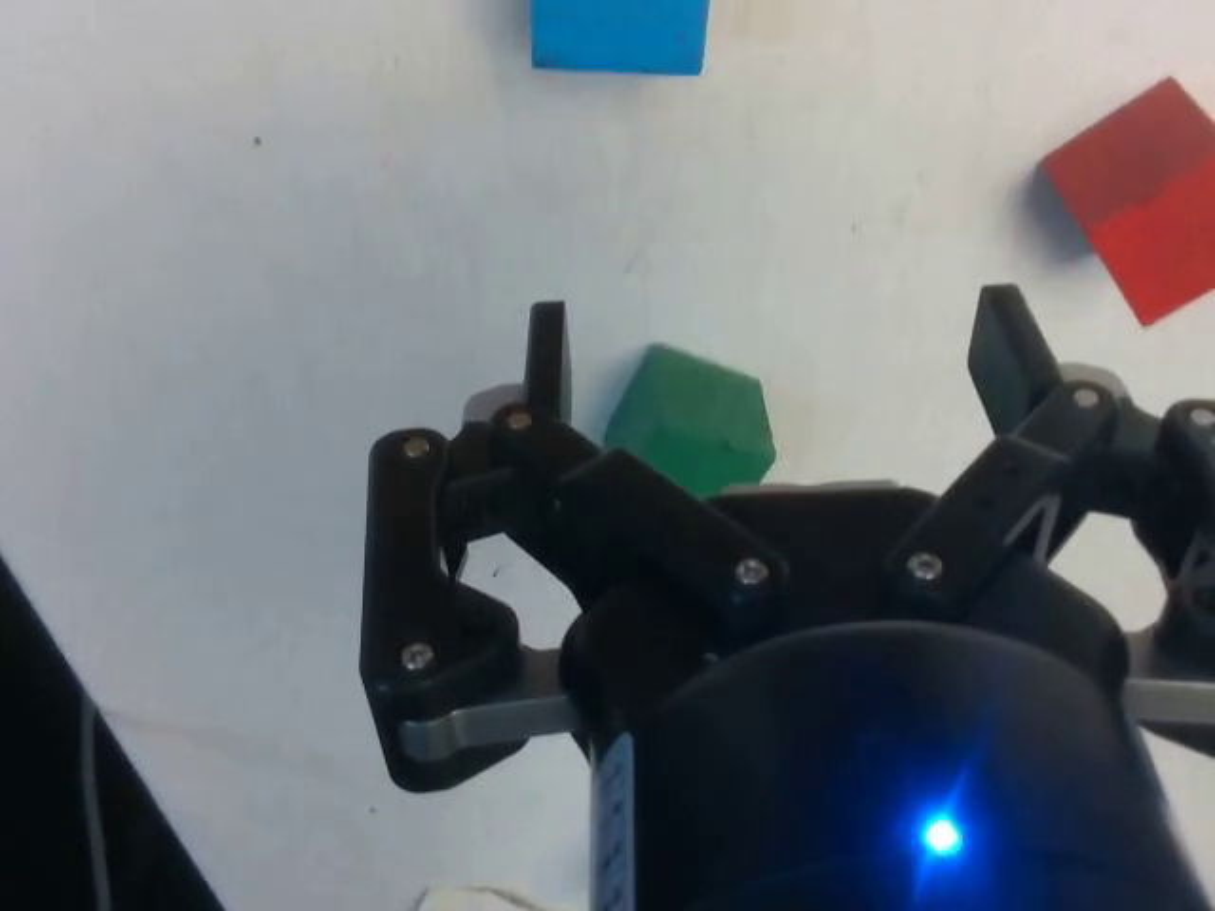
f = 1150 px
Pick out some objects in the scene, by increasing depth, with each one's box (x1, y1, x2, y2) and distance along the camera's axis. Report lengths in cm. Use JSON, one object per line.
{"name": "blue block", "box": [532, 0, 710, 74], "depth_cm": 32.8}
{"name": "red block", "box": [1044, 78, 1215, 325], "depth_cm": 37.6}
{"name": "green block", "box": [606, 345, 775, 497], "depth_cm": 42.8}

